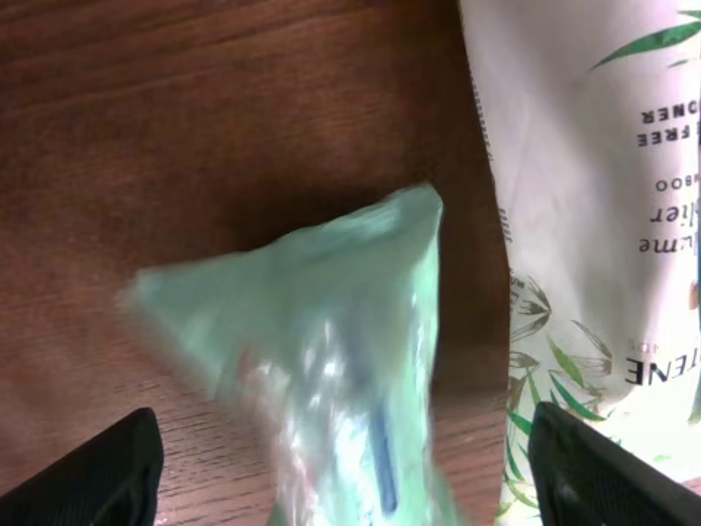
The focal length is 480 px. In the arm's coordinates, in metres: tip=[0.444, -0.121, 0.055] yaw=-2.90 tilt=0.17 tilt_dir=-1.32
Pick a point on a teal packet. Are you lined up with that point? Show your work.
Teal packet: at (297, 320)
Where the gripper would land: (345, 397)
Error right in the picture ≈ -0.011 m
Error up in the picture ≈ 0.014 m
Picture right, in the arm's axes = (cos(yaw), sin(yaw)) = (cos(-2.90), sin(-2.90)) = (-0.971, -0.239)
Picture up, in the arm's axes = (-sin(yaw), cos(yaw)) = (0.239, -0.971)
Move = error right * picture right + error up * picture up = -0.011 * (-0.971, -0.239) + 0.014 * (0.239, -0.971) = (0.014, -0.011) m
Target = tip + move = (0.444, -0.121) + (0.014, -0.011) = (0.458, -0.132) m
Length of the move = sqrt(0.014^2 + (-0.011)^2) = 0.018 m
Lined up (within 0.02 m)? 0.018 < 0.02, so yes
